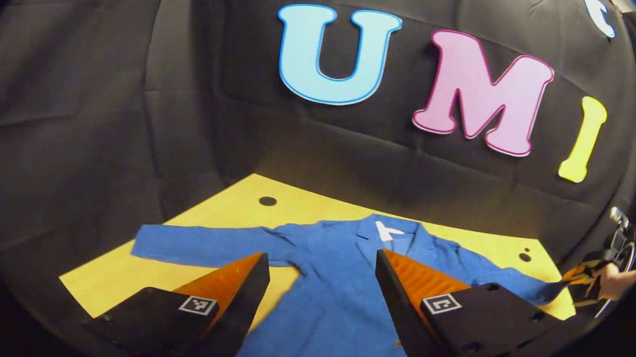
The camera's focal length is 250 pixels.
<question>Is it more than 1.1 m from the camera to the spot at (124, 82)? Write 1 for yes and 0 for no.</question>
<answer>0</answer>
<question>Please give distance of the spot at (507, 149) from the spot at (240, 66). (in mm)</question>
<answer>Just about 782 mm.</answer>
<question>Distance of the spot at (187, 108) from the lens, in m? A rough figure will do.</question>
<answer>Approximately 0.72 m.</answer>
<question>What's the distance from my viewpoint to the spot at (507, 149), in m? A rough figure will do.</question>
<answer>It's 0.46 m away.</answer>
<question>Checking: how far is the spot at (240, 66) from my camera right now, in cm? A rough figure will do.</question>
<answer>It's 61 cm away.</answer>
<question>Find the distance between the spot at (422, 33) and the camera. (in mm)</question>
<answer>About 430 mm from the camera.</answer>
